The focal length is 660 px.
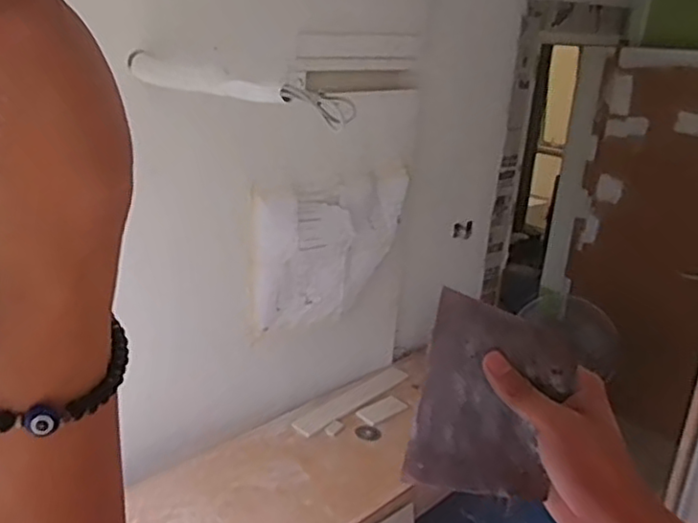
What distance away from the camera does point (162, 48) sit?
6.391 ft

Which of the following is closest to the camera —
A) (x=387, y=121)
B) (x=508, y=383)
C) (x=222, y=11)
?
(x=508, y=383)

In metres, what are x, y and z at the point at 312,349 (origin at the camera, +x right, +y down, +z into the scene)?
(-0.149, 0.334, 2.525)

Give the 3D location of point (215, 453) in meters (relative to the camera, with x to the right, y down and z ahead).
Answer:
(-0.473, 0.670, 2.280)

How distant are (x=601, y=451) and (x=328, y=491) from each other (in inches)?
75.77

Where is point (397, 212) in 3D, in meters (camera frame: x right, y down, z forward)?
(0.187, -0.202, 2.675)

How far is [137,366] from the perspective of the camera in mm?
2195

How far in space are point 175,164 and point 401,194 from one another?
926 millimetres

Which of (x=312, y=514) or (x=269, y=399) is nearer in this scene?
(x=312, y=514)

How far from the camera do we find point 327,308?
2511mm

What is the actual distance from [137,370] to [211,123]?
2.920 feet

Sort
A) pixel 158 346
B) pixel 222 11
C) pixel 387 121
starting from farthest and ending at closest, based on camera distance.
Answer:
pixel 387 121, pixel 158 346, pixel 222 11

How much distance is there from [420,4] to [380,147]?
0.54m

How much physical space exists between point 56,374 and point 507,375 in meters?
0.34

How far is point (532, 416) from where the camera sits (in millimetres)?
440

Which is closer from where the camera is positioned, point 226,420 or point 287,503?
point 287,503

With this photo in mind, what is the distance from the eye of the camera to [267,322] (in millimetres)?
2450

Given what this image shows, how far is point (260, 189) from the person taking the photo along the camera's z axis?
2.31 m

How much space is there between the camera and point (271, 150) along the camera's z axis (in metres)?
2.35

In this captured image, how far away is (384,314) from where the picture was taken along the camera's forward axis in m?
2.67

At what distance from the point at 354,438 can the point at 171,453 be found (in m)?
0.68

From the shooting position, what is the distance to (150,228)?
2.23 metres

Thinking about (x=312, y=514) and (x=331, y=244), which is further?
(x=331, y=244)
